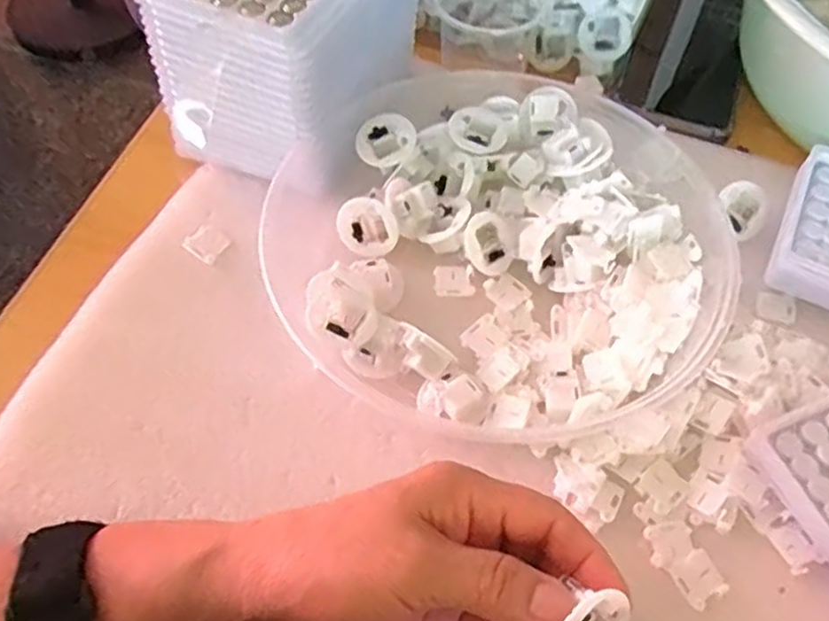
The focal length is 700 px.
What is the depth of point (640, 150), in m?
0.350
